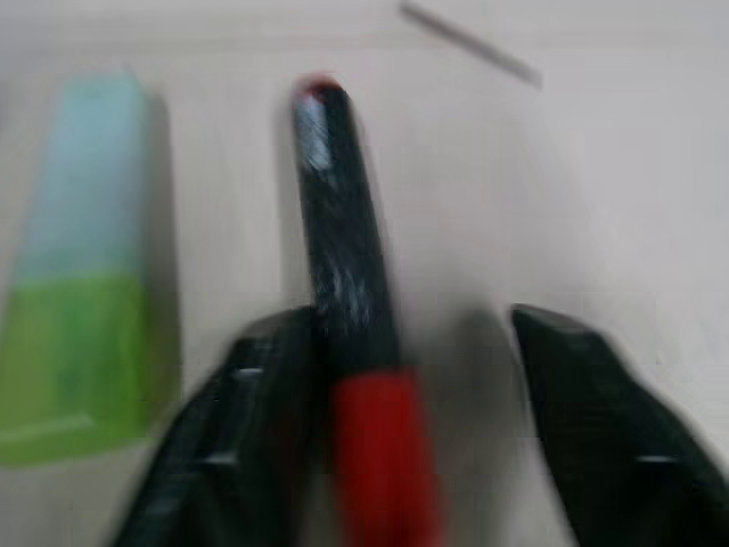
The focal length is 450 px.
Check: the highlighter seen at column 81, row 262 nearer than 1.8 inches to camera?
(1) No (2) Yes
1
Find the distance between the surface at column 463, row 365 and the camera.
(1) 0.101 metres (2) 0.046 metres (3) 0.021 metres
1
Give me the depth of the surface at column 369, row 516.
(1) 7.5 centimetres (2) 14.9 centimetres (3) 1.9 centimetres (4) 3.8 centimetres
1
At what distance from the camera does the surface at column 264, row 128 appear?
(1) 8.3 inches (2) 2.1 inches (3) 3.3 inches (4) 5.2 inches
4
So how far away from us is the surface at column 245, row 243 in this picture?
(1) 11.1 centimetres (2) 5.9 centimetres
1
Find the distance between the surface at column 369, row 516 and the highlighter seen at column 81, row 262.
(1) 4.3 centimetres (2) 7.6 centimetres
2
